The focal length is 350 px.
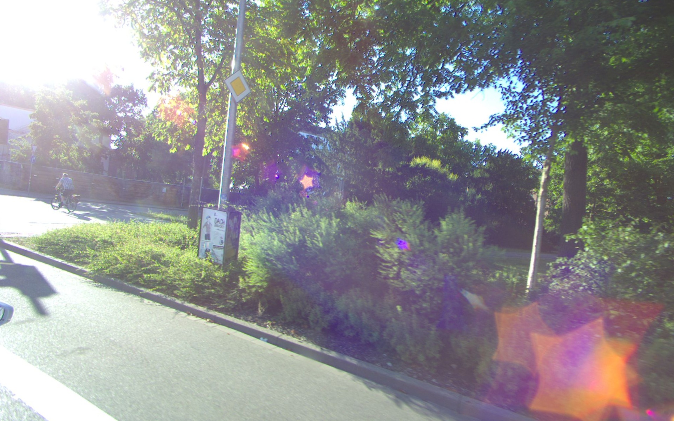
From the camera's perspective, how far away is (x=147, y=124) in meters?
57.8

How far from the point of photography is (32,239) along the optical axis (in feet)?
26.3

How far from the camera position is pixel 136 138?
63178mm

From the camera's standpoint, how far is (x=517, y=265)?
58.9 ft

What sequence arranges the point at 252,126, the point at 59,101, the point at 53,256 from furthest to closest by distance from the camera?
the point at 59,101 → the point at 252,126 → the point at 53,256

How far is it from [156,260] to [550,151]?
686 cm

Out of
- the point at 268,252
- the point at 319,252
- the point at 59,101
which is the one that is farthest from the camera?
the point at 59,101

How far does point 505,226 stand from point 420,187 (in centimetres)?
1069

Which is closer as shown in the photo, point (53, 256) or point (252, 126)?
point (53, 256)

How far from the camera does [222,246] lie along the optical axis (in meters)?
5.73

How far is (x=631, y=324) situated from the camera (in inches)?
152

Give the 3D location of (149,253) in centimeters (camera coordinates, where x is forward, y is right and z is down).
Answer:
(624, -341, 58)

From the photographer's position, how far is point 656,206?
26.4 meters

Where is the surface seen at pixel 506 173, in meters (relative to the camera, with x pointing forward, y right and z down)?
(35.24, 17.12, -4.50)

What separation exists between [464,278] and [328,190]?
2118 centimetres

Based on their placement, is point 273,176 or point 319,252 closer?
point 319,252

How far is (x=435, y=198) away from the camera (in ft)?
85.5

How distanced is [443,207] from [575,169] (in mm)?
14002

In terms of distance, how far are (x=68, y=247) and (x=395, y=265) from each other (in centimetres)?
655

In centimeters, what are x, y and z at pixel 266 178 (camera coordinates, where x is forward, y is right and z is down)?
(1879, -391, -220)

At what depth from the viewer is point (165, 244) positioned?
26.0 feet

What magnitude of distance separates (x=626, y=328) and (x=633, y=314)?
26.9 inches

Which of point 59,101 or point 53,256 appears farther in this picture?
point 59,101
